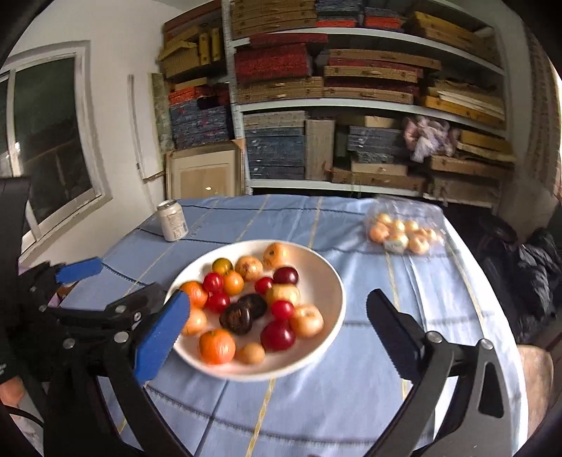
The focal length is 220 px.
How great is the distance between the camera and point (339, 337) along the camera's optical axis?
25.1cm

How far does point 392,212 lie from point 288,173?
1034 millimetres

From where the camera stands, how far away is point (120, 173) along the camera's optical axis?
1136 mm

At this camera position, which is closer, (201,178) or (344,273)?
(344,273)

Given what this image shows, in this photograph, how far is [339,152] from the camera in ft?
4.265

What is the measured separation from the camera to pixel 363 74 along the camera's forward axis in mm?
885

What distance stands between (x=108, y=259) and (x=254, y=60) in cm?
119.9

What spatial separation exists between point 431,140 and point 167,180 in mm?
1813

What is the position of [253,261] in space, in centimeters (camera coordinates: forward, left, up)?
(34.1, 3.9, -4.8)

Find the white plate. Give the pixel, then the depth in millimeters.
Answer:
(326, 274), 317 millimeters

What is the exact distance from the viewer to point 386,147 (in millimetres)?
1096

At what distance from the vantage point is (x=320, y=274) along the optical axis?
12.80 inches

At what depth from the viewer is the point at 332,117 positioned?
3.978 feet

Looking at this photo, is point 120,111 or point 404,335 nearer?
point 404,335

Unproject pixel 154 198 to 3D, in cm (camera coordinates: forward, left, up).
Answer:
(146.4, 95.3, 25.7)

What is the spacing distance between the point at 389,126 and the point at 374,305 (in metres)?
1.367

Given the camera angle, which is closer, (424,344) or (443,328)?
(424,344)

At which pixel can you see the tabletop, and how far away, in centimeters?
[316, 404], 17.7 centimeters

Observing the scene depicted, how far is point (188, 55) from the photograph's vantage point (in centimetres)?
108.7
